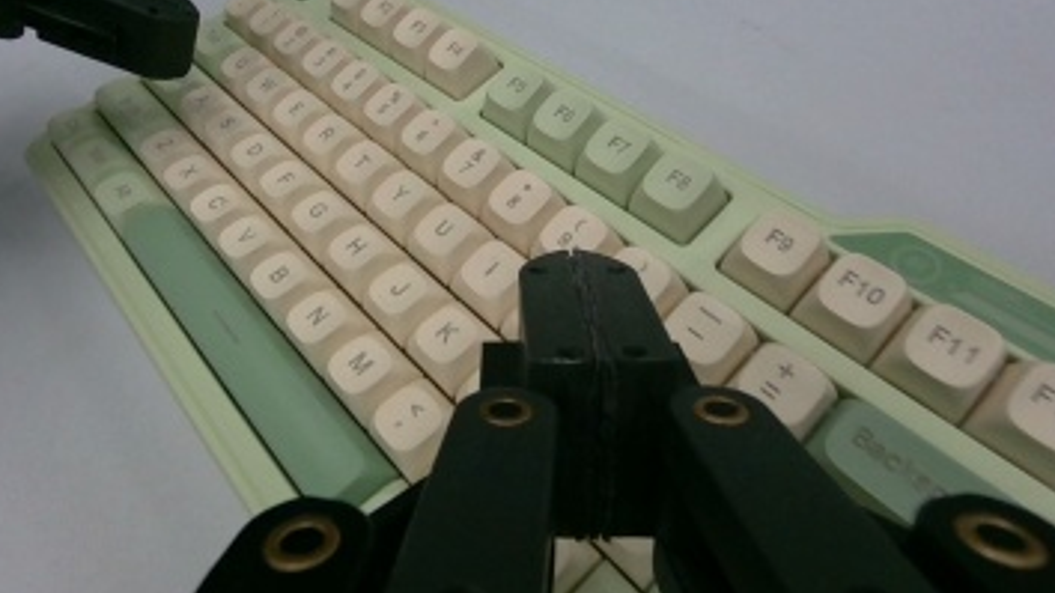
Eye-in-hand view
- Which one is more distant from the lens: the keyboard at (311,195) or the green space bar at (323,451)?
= keyboard
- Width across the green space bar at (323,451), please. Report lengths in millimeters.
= 17
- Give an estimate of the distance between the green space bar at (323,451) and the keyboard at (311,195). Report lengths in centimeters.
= 7.7
